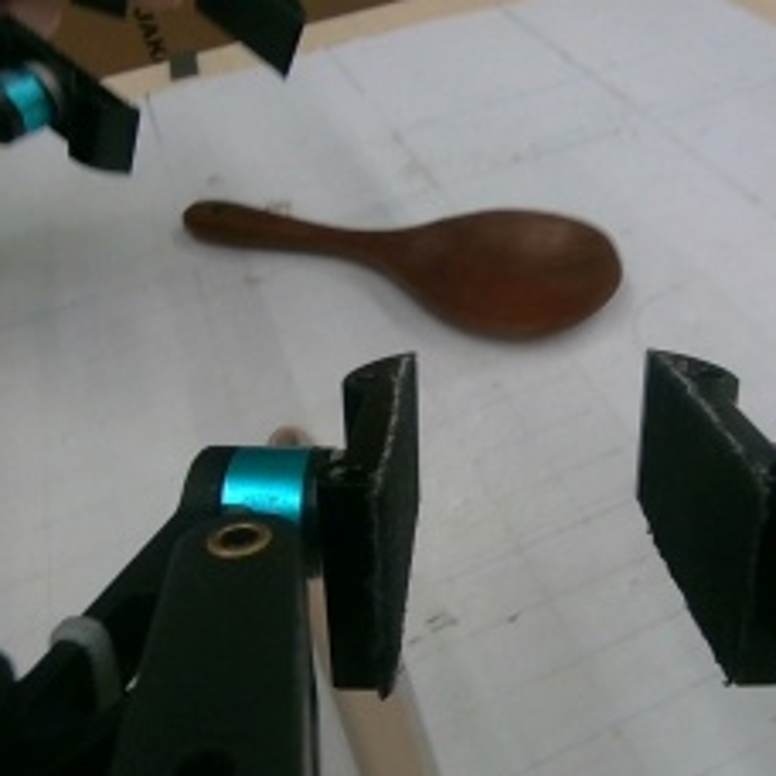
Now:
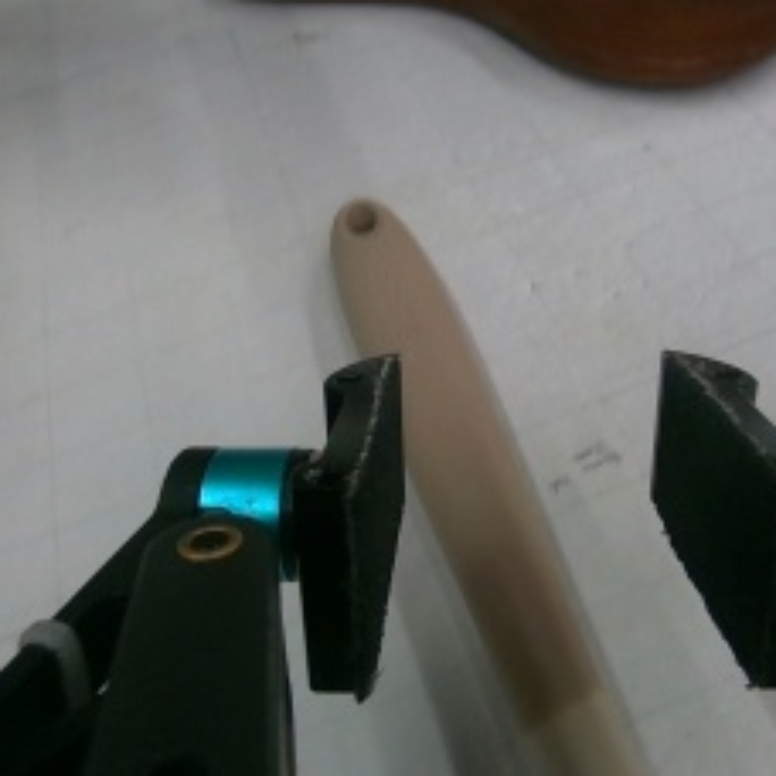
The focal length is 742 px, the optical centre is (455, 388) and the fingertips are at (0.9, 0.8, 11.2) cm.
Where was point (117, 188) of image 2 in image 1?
[104, 403]
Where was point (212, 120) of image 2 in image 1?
[181, 346]
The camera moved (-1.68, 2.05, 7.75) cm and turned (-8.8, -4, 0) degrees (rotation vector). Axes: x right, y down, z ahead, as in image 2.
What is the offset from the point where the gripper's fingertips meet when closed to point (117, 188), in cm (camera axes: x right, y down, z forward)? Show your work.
In image 1: (104, 403)
Lens distortion: small
Without the rotation = (104, 403) rotated by (8.8, 4, 0) degrees = (163, 290)
Shift in y = 290 - 188 = 102 px
Pixels from centre = 290 - 388 = -98 px
Depth = (focal length * move down - pixels from centre * move ahead) / shift = (742 * 2.05 - (-98) * 7.75) / 102 = (1521.1 - (-759.5)) / 102 = 2280.6 / 102 = 22.4 cm
Right of the camera = (x - centre x) * depth / focal length = (117 - 455) * 22.4 / 742 = -10.2 cm
Down from the camera = (y - centre y) * depth / focal length = (188 - 388) * 22.4 / 742 = -6.0 cm
Offset = (right, down, depth) - fingertips = (-10.2, -6.0, 22.4) - (0.9, 0.8, 11.2) = (-11.1, -6.8, 11.2) cm
Between the fingers? no
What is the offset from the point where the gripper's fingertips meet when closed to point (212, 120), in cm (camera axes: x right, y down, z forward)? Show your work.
In image 1: (181, 346)
Lens distortion: small
Without the rotation = (181, 346) rotated by (8.8, 4, 0) degrees = (234, 232)
Shift in y = 232 - 120 = 112 px
Pixels from centre = 232 - 388 = -156 px
Depth = (focal length * move down - pixels from centre * move ahead) / shift = (742 * 2.05 - (-156) * 7.75) / 112 = (1521.1 - (-1209)) / 112 = 2730.1 / 112 = 24.4 cm
Right of the camera = (x - centre x) * depth / focal length = (212 - 455) * 24.4 / 742 = -8.0 cm
Down from the camera = (y - centre y) * depth / focal length = (120 - 388) * 24.4 / 742 = -8.8 cm
Offset = (right, down, depth) - fingertips = (-8.0, -8.8, 24.4) - (0.9, 0.8, 11.2) = (-8.9, -9.6, 13.2) cm
Between the fingers? no
